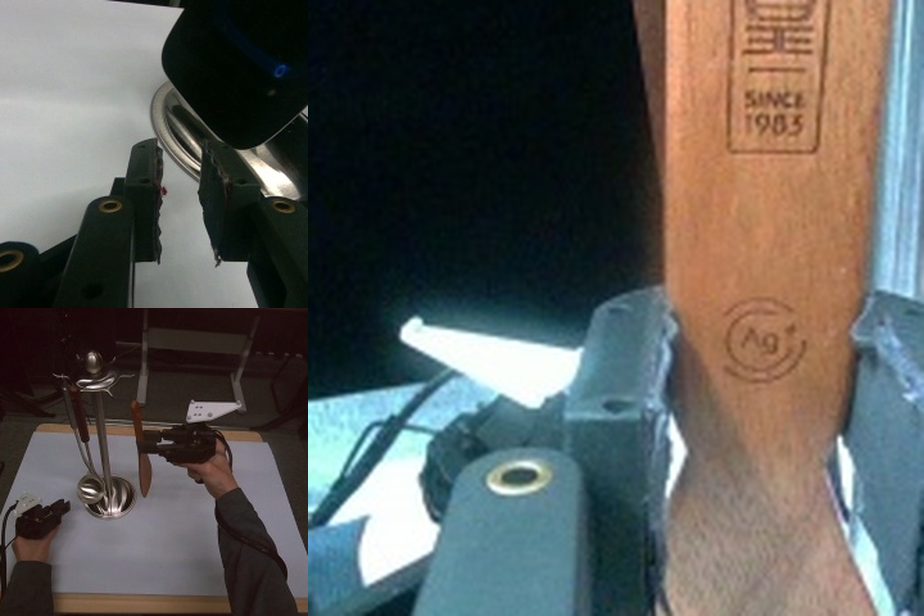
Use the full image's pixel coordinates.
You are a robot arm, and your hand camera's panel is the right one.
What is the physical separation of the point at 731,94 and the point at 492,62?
44.90 inches

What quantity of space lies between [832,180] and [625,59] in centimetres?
114.9

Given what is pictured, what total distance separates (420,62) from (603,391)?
1158 millimetres

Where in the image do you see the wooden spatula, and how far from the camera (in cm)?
(778,252), 9.0 cm

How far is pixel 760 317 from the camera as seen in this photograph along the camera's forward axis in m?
0.093

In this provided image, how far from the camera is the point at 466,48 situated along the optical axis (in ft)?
3.748

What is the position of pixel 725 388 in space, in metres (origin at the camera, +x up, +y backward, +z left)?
(-0.010, -0.096, -0.014)

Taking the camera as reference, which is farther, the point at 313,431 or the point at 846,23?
the point at 313,431

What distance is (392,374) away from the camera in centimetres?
142.7

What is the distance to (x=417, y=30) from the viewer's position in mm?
1121

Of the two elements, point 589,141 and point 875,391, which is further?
point 589,141

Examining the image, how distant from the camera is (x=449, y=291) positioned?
1.353m

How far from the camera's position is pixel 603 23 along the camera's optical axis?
1147mm

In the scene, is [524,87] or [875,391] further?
[524,87]

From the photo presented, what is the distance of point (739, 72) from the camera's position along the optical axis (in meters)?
0.085

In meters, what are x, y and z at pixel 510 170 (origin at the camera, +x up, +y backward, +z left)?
(0.217, -1.249, 0.162)

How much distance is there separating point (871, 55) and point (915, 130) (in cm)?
9.2

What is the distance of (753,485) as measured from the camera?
0.101 m
